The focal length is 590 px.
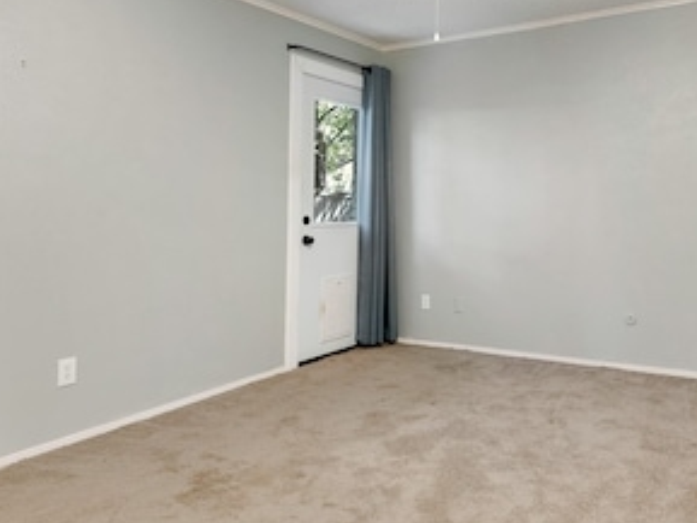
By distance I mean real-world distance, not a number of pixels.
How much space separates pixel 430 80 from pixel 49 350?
120 inches

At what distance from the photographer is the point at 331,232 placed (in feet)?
14.8

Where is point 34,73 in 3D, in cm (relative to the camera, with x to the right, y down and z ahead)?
(-136, -88, 297)

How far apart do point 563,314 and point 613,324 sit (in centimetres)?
36

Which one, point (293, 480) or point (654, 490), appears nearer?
point (654, 490)

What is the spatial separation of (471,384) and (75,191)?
239 centimetres

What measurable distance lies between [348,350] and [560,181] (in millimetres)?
2048

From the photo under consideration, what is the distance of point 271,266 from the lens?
4.07 m

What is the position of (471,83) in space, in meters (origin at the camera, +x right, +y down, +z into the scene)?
(0.97, -1.38, 4.30)

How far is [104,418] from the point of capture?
3.32 m

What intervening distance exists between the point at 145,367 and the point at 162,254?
60 centimetres

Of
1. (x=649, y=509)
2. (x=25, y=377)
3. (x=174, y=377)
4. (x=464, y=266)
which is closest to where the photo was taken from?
(x=649, y=509)

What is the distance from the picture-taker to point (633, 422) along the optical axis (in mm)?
2836

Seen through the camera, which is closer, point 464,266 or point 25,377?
point 25,377

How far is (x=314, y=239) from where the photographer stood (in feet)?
14.3

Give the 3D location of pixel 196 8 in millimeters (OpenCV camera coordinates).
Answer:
(-827, -1483, 3542)

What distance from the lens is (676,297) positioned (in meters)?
3.46

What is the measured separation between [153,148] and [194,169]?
0.27 metres

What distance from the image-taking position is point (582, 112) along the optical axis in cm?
376

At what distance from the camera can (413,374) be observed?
3945mm

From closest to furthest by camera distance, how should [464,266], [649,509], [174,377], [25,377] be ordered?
[649,509]
[25,377]
[174,377]
[464,266]

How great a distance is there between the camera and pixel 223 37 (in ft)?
12.1

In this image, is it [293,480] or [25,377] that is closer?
[293,480]
